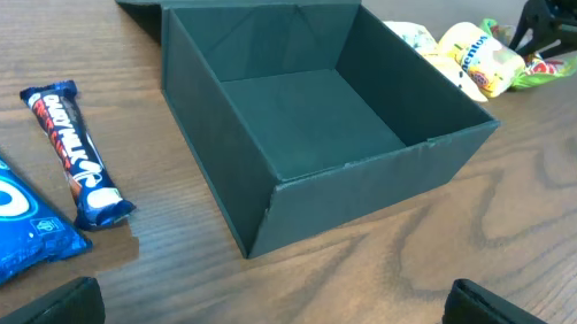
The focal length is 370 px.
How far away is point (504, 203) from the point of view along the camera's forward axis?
34.9 centimetres

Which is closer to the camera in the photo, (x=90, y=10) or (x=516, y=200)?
(x=516, y=200)

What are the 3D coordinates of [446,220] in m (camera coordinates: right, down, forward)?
(0.131, 0.048, 0.316)

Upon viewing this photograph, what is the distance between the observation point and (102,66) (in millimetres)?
333

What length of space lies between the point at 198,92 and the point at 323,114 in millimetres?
146

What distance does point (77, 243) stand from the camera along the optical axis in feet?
0.667

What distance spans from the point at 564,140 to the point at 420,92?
245 mm

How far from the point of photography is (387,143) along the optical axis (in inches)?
14.24

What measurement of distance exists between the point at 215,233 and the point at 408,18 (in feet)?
1.632

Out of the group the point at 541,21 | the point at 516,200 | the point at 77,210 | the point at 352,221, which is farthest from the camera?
the point at 541,21

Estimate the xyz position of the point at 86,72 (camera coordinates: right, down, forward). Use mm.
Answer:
(-179, -79, 322)

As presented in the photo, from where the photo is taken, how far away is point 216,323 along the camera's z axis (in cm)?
21.1

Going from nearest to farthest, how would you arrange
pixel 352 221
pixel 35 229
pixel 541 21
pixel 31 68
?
pixel 35 229
pixel 352 221
pixel 31 68
pixel 541 21

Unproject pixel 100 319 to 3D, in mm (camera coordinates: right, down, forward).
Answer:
(-49, 41, 94)

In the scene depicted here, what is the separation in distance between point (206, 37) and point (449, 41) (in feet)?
1.046

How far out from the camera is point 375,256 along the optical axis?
0.889 ft

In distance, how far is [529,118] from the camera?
0.470 m

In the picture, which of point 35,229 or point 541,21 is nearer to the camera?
point 35,229

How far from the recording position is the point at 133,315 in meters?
0.201

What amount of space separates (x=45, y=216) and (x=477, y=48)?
0.471 metres

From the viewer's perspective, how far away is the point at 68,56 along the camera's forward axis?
1.079 ft

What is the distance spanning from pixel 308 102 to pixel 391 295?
0.642ft

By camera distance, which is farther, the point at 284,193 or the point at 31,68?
the point at 31,68
